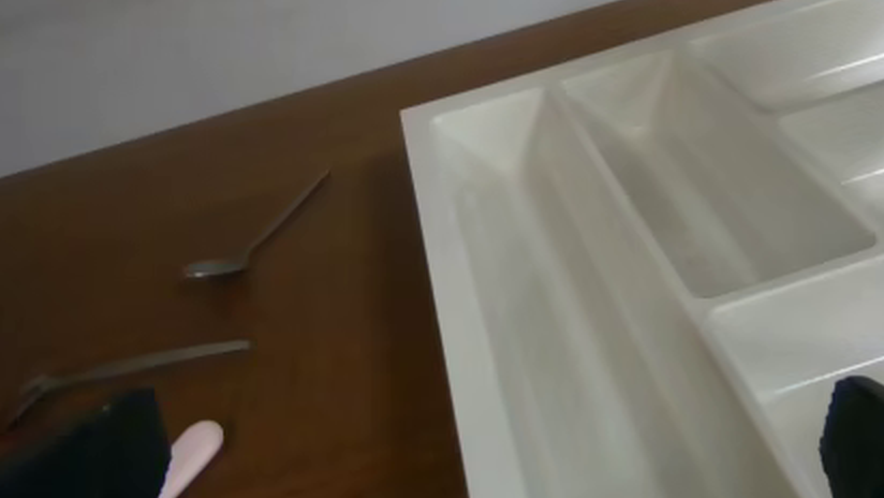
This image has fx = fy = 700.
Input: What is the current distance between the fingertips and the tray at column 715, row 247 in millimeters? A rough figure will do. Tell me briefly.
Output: 276 millimeters, roughly.
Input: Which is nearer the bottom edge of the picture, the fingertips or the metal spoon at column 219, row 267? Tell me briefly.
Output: The fingertips are closer to the bottom edge than the metal spoon at column 219, row 267.
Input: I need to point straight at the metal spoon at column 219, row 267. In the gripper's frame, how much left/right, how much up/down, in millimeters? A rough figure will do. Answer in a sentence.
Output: You'd move 171 millimeters to the left and 165 millimeters down.
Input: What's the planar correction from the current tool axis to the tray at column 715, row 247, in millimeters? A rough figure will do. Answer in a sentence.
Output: The in-plane displacement from the gripper axis to the tray at column 715, row 247 amounts to 108 millimeters to the right and 116 millimeters down.
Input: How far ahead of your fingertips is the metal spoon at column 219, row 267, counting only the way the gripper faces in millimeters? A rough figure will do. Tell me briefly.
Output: The metal spoon at column 219, row 267: 282 millimeters.
